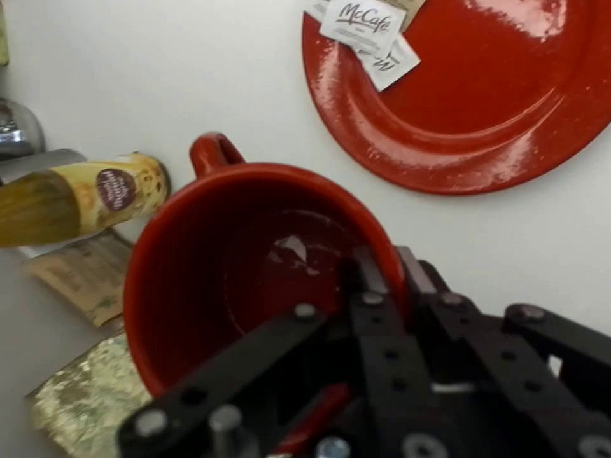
Which one's further back, point <182, 56> or point <194, 275>?
point <182, 56>
Tell me the distance from the camera to point <389, 394>. In cm, please.
around 8.6 centimetres
Is point <20, 308> more than 74 centimetres from where the picture was taken? Yes or no?
no
distance camera point <35, 438>
In cm, please.
around 42.4 centimetres
quick check: point <435, 59> or point <588, 84> closer to cam?
point <588, 84>
